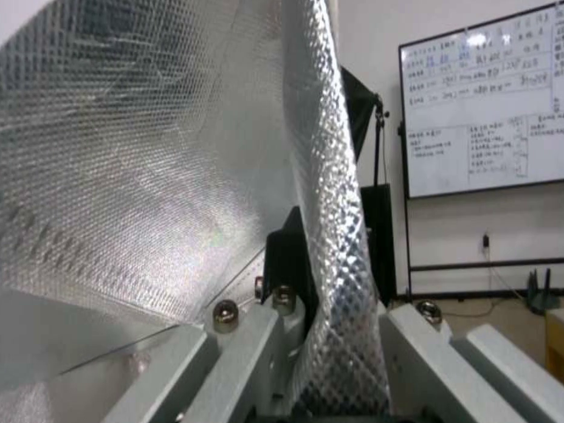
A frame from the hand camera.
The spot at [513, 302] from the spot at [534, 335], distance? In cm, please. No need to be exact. Estimated: 41 centimeters.
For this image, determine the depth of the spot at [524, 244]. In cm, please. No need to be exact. Looks like 240 centimeters.
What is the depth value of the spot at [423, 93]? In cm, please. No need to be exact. The camera is 217 centimeters from the spot at [423, 93].
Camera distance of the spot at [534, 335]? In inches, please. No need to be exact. I'd say 81 inches.
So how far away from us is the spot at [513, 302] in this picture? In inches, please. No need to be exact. 96 inches from the camera.
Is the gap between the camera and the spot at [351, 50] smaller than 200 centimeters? no
